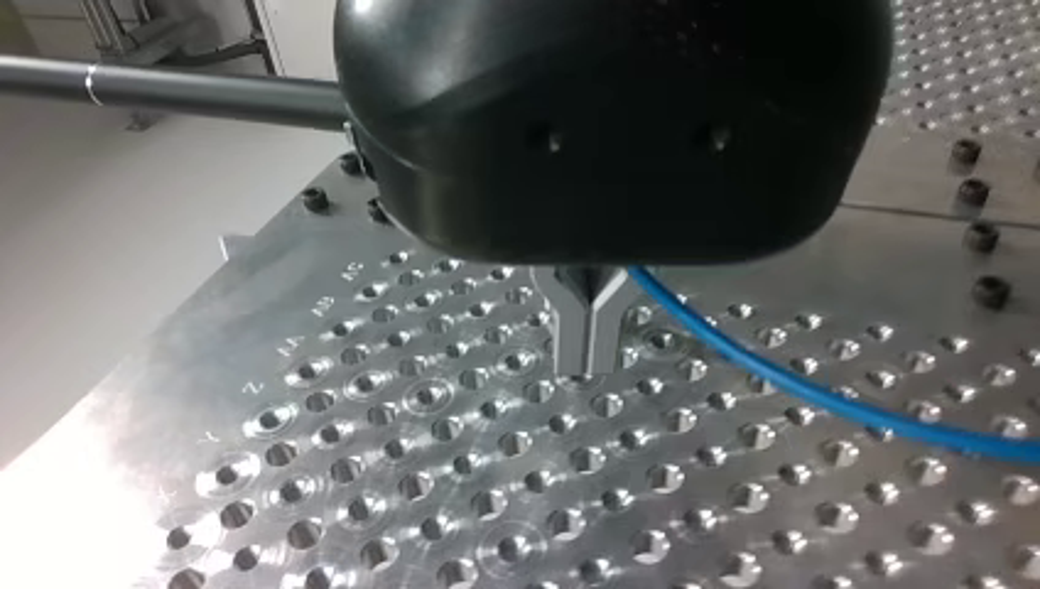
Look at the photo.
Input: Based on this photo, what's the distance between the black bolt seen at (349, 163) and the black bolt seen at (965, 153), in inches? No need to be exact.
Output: 10 inches
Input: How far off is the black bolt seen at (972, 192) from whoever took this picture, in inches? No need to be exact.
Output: 11 inches
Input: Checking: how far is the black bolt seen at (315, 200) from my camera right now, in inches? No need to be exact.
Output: 12 inches
